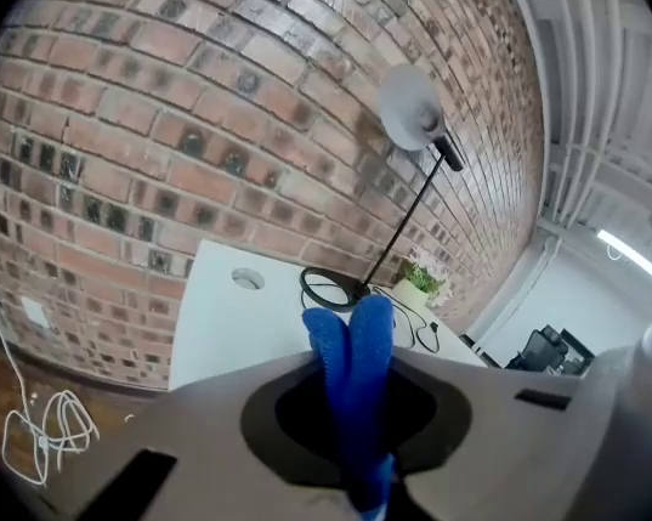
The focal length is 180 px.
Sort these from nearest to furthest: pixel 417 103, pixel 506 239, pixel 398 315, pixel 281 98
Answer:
1. pixel 417 103
2. pixel 281 98
3. pixel 398 315
4. pixel 506 239

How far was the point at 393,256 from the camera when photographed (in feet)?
1.932

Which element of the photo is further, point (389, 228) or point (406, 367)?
point (389, 228)

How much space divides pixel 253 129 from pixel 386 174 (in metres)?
0.310

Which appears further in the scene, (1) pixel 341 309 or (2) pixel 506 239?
(2) pixel 506 239

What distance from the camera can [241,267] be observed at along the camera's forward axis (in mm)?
320

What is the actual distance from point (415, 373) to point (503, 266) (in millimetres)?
2648

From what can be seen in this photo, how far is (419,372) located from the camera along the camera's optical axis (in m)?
0.065

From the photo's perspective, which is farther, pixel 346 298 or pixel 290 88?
pixel 346 298

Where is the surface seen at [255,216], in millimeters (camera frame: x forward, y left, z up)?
(348, 140, 85)

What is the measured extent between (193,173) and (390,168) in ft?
1.360

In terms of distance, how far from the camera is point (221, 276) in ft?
0.898

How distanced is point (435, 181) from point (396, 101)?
1.046 feet

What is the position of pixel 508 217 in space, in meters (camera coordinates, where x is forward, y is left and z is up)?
(0.942, -1.328, 0.304)

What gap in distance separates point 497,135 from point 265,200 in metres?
0.925

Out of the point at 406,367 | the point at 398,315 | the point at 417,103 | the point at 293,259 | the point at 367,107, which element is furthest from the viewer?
the point at 398,315

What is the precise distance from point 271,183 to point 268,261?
0.530ft

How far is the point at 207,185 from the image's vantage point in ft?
0.924

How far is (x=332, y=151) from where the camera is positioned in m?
0.331

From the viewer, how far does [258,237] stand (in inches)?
14.68

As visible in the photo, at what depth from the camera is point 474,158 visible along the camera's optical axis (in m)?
0.489

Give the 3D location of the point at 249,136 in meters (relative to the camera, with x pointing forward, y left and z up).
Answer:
(0.266, 0.135, 0.207)

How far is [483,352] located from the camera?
233.6cm
